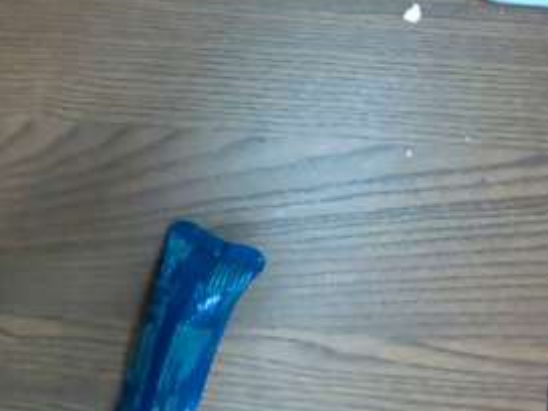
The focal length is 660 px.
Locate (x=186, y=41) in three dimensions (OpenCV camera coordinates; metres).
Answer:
(-0.056, -0.104, 0.407)

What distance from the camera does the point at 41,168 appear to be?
39.9 centimetres

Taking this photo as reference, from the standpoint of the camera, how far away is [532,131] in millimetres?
430

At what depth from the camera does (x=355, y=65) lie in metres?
0.42

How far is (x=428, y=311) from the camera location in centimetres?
42.5

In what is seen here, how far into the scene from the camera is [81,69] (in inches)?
15.77

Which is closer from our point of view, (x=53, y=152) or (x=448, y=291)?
(x=53, y=152)

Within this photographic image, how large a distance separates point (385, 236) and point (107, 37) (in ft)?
0.71

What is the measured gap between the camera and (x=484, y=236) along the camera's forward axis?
0.43 metres

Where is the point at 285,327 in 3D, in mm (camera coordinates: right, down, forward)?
(5, 75, 416)

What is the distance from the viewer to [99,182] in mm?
403

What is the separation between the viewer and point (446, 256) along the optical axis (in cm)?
42.6

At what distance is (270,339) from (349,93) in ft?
0.53

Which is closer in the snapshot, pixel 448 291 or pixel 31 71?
pixel 31 71

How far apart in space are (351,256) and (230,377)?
0.11 meters

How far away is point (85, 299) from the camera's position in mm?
403

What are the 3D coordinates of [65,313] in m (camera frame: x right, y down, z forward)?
(-0.131, 0.067, 0.402)

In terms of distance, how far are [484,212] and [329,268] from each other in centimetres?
10.3

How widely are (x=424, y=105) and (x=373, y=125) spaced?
34 mm

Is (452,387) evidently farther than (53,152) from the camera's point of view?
Yes

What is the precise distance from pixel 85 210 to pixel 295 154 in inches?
5.37
